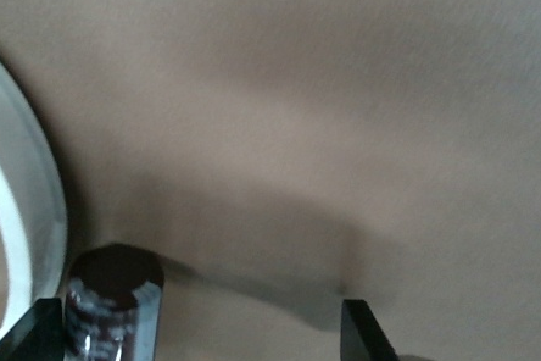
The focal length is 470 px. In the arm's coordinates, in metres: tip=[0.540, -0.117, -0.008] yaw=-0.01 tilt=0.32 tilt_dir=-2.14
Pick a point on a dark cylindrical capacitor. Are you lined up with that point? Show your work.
Dark cylindrical capacitor: pixel (113, 329)
Going straight down, the gripper lands at: (202, 323)
Gap right in the image ≈ -0.019 m
Gap up in the image ≈ 0.019 m
Image right, in the arm's axes = (cos(yaw), sin(yaw)) = (cos(-0.01), sin(-0.01)) = (1.000, -0.010)
Image up, in the arm's axes = (-sin(yaw), cos(yaw)) = (0.010, 1.000)
Move = gap right · image right + gap up · image up = -0.019 · (1.000, -0.010) + 0.019 · (0.010, 1.000) = (-0.019, 0.019) m
Goal = tip + move = (0.540, -0.117) + (-0.019, 0.019) = (0.521, -0.098) m
Length of the move = √((-0.019)² + 0.019²) = 0.027 m
Lined up (within 0.02 m)? 0.027 ≥ 0.02, so no
